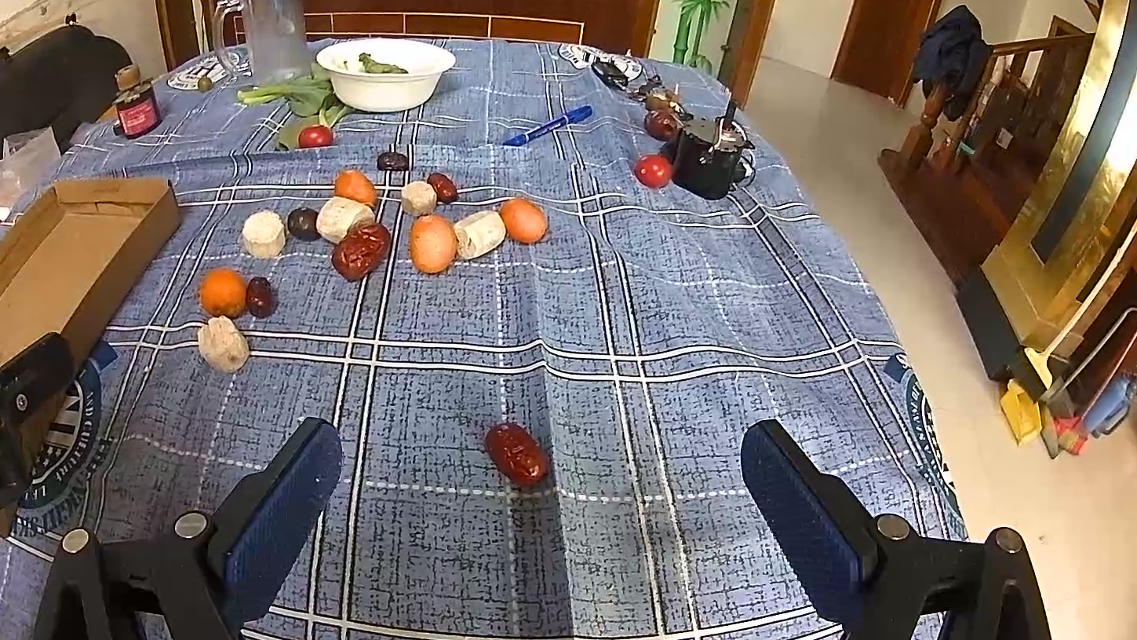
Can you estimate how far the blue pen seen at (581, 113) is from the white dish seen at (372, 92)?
22.0 centimetres
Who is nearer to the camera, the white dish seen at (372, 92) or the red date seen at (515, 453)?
the red date
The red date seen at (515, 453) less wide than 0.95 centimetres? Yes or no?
no
